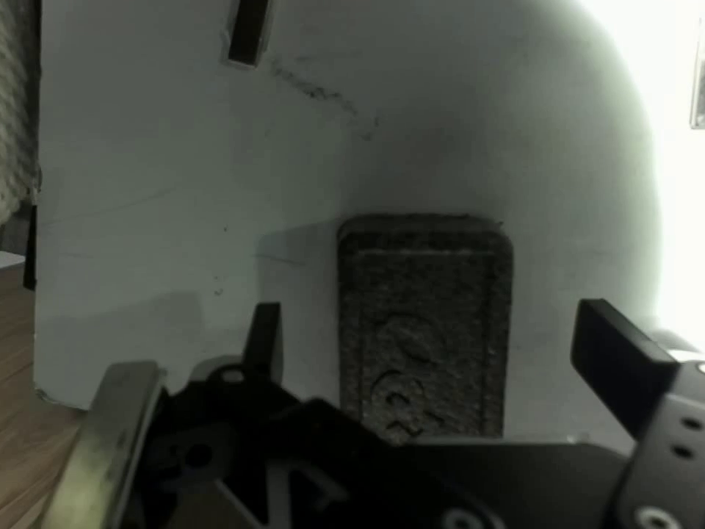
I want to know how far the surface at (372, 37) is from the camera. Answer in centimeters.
Looks like 17.0 cm.
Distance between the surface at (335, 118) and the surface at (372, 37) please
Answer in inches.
Roughly 1.1 in in a straight line.
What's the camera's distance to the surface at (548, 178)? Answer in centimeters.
Approximately 17.3 cm.
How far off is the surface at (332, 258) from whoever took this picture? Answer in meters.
That's 0.183 m.
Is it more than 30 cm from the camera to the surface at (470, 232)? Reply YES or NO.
NO
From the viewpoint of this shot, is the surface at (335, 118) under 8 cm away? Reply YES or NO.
NO
